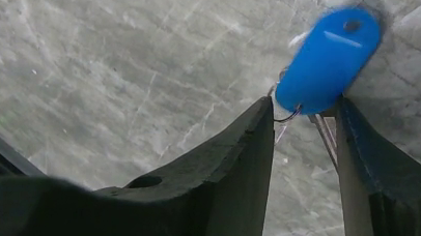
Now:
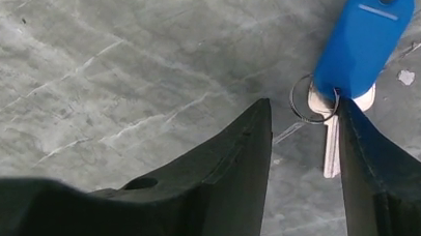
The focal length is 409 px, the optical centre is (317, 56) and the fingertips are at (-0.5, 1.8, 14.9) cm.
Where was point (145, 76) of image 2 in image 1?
[177, 95]
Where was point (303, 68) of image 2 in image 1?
[261, 74]
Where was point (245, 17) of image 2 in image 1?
[204, 39]
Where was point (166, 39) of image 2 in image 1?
[174, 67]
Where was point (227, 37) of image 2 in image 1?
[203, 58]
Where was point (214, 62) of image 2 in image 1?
[205, 79]
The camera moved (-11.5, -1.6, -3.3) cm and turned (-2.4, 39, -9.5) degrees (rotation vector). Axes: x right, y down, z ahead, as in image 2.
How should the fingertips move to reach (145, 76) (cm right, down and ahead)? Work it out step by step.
In image 1: (177, 95)
Lens distortion: small
Corrected for the turn = (177, 95) rotated by (2.4, -39, 9.5) degrees = (-341, 22)
Parallax in x = -341 - 145 = -486 px
Pixels from centre = -341 - 317 = -658 px
Depth = (focal length × move right - pixels from centre × move ahead) / parallax = (409 × (-11.5) - (-658) × (-3.3)) / (-486) = (-4703.5 - 2171.4) / (-486) = -6874.9 / (-486) = 14.1 cm
Right of the camera = (x - centre x) × depth / focal length = (145 - 317) × 14.1 / 409 = -5.9 cm
Down from the camera = (y - centre y) × depth / focal length = (76 - 56) × 14.1 / 409 = 0.7 cm
From the fingertips = (right, down, depth) - fingertips = (-5.9, 0.7, 14.1) - (-0.5, 1.8, 14.9) = (-5.4, -1.1, -0.8) cm
Would the fingertips close on that exact spot? no
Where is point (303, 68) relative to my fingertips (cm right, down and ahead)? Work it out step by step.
In image 1: (261, 74)
Lens distortion: small
Corrected for the turn = (261, 74) rotated by (2.4, -39, 9.5) degrees = (-119, 16)
Parallax in x = -119 - 303 = -422 px
Pixels from centre = -119 - 317 = -436 px
Depth = (focal length × move right - pixels from centre × move ahead) / parallax = (409 × (-11.5) - (-436) × (-3.3)) / (-422) = (-4703.5 - 1438.8) / (-422) = -6142.3 / (-422) = 14.6 cm
Right of the camera = (x - centre x) × depth / focal length = (303 - 317) × 14.6 / 409 = -0.5 cm
Down from the camera = (y - centre y) × depth / focal length = (68 - 56) × 14.6 / 409 = 0.4 cm
From the fingertips = (right, down, depth) - fingertips = (-0.5, 0.4, 14.6) - (-0.5, 1.8, 14.9) = (0.0, -1.4, -0.3) cm
Would the fingertips close on that exact spot? maybe
